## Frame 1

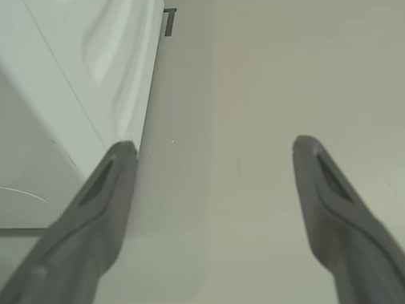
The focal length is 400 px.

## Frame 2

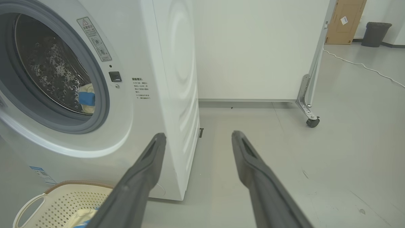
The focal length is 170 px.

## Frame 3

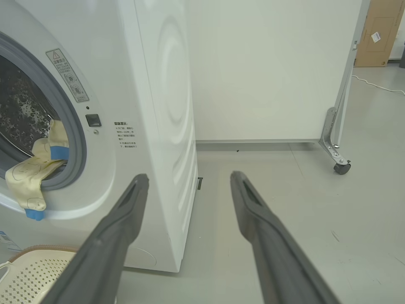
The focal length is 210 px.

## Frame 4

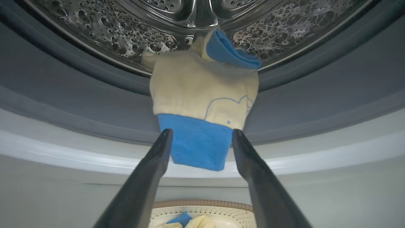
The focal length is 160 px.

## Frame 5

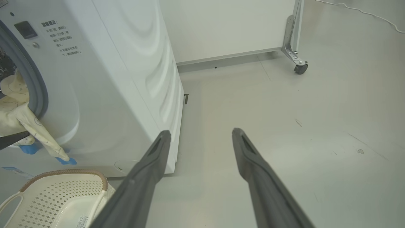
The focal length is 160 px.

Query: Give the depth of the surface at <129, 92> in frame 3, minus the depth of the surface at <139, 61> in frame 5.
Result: -0.061 meters
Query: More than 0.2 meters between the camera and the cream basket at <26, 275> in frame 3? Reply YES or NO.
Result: YES
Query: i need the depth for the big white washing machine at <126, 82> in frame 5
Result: 0.293 meters
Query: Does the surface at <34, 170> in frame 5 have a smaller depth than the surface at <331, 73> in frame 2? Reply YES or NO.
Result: YES
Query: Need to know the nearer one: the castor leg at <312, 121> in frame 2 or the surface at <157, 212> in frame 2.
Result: The surface at <157, 212> in frame 2
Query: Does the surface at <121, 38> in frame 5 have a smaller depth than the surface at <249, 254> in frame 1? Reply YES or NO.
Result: YES
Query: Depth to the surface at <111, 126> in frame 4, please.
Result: 0.153 meters
